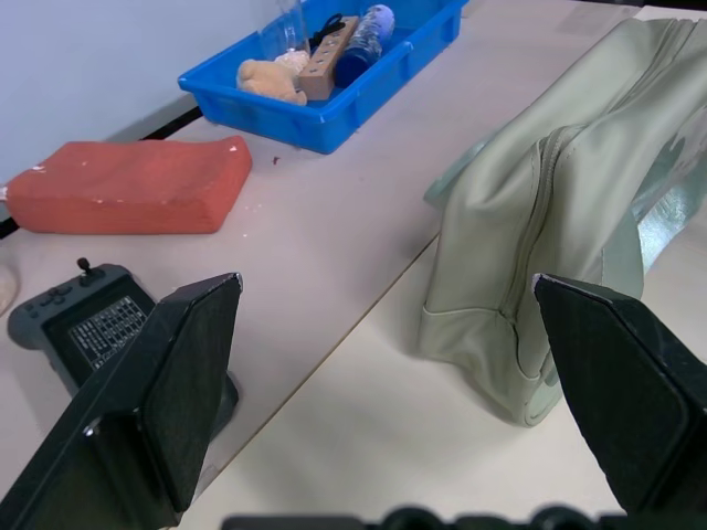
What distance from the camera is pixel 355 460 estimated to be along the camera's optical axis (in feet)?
0.873

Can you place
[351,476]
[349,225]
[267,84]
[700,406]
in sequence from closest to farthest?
[700,406], [351,476], [349,225], [267,84]

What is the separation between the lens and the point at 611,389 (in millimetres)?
76

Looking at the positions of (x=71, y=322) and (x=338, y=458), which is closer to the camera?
(x=338, y=458)

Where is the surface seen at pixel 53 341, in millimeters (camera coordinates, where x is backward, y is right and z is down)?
(-323, -224, 56)

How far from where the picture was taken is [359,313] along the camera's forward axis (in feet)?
1.117

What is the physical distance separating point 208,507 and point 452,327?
7.18 inches

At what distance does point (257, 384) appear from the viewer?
31.2cm

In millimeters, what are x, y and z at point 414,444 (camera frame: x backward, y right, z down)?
(-267, 38, 110)

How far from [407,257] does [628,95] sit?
0.195m

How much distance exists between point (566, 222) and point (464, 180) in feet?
0.148

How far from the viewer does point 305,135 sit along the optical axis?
1.560 ft

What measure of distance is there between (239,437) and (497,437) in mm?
165

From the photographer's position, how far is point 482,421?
0.886 feet

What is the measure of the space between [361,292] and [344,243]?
5.9 centimetres

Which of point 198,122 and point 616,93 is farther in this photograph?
point 198,122

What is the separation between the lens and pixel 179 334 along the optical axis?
0.070 meters

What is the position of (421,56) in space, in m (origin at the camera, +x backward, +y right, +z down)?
(-0.556, 0.087, -0.270)

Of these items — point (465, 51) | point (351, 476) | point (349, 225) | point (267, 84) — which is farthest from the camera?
point (465, 51)

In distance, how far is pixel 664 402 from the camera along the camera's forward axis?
6.4 cm

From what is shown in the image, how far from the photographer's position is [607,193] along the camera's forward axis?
6.48 inches
